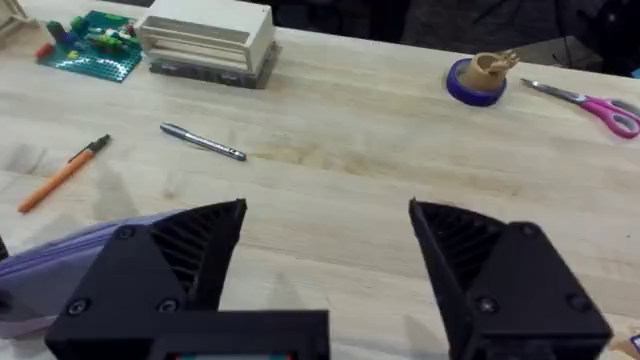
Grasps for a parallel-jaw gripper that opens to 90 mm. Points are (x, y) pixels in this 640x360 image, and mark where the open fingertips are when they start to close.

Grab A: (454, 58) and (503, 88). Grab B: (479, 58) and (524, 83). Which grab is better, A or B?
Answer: B

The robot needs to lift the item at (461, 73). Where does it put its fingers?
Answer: [[467, 49], [515, 77]]

